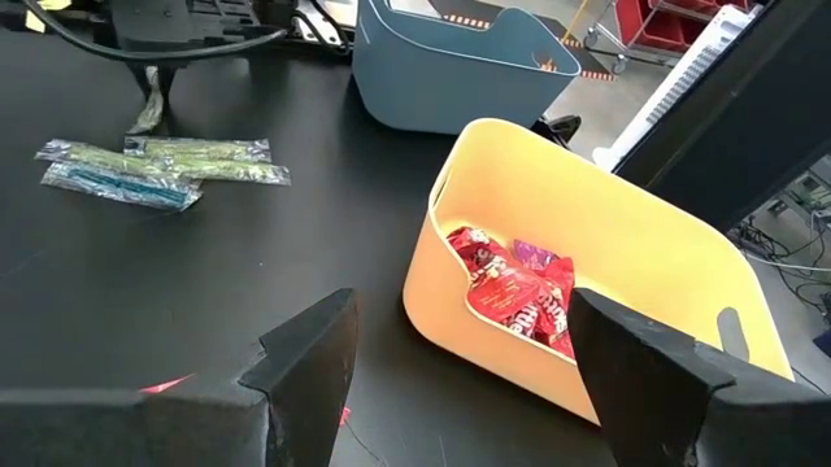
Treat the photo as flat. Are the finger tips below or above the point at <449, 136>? below
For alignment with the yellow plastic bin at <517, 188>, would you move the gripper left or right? right
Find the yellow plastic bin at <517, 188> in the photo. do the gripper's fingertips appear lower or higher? lower
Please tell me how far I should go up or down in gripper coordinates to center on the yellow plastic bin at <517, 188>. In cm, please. down: 4.6
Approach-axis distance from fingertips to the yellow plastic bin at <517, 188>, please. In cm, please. 30.8
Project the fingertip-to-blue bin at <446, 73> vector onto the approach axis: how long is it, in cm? 39.5
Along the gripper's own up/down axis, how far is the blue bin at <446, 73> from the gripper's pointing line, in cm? up: 6.1
